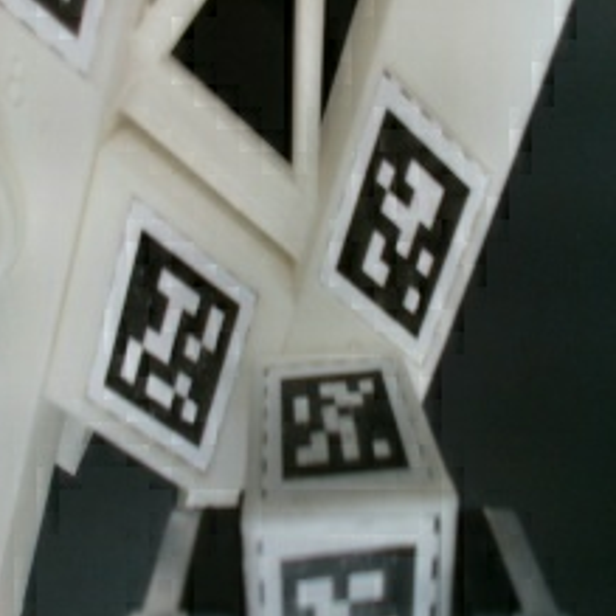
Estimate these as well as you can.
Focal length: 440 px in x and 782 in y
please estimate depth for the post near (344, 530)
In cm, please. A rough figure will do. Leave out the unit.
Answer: 6
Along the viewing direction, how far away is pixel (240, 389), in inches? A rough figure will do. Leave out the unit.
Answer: 4
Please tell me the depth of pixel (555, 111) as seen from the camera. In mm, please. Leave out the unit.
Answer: 187
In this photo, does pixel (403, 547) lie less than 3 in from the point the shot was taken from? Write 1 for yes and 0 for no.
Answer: 1
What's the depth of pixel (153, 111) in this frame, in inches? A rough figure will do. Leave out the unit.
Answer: 3
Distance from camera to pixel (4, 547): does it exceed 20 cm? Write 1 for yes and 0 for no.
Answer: 0
